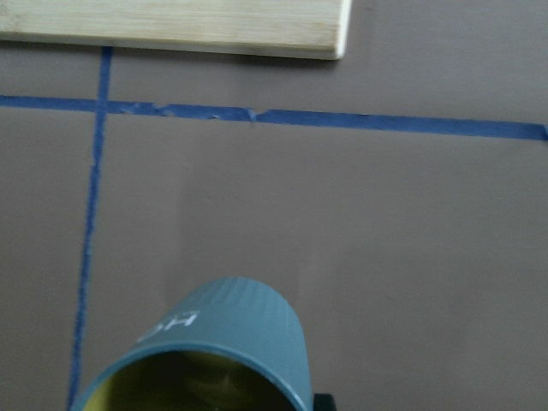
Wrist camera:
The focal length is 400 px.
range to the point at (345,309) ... 10.4 inches
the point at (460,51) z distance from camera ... 9.8 inches
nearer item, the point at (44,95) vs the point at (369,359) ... The point at (369,359)
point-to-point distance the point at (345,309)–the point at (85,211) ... 8.5 inches
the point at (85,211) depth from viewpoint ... 12.5 inches
